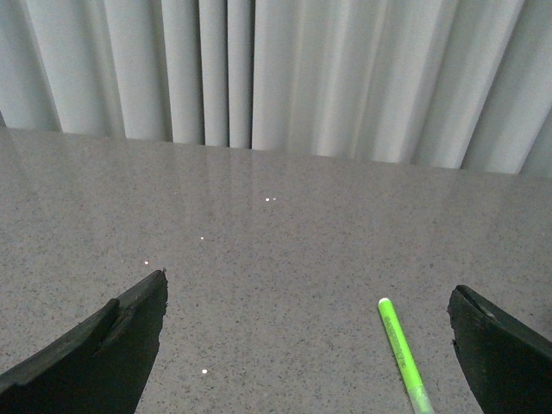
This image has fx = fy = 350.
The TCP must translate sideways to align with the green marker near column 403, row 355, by 11.0 cm to the right.
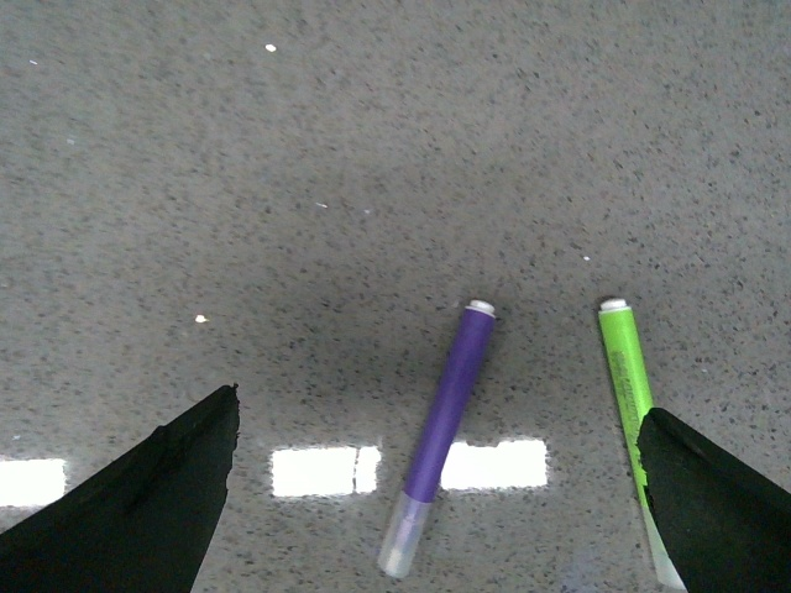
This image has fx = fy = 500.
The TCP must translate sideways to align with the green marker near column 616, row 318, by 9.9 cm to the right.
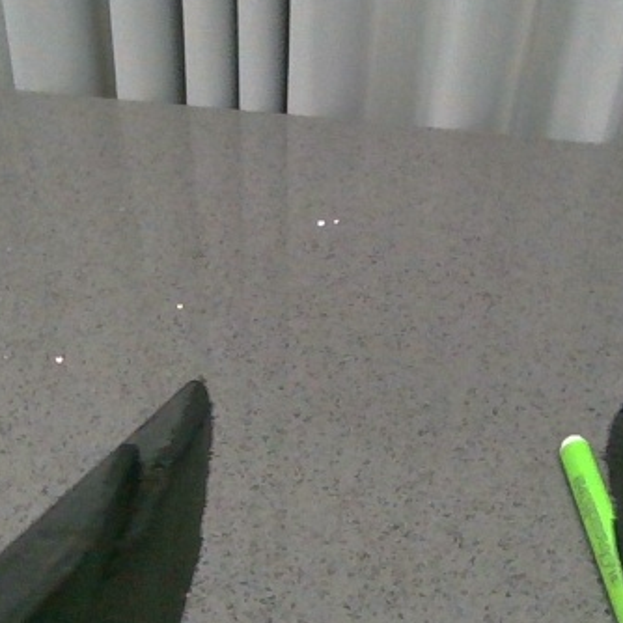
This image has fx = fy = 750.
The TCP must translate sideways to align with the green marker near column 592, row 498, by 10.8 cm to the right.
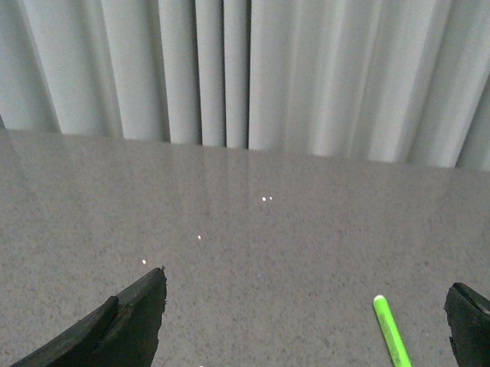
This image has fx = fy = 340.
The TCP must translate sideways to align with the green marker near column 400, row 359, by 10.9 cm to the right.
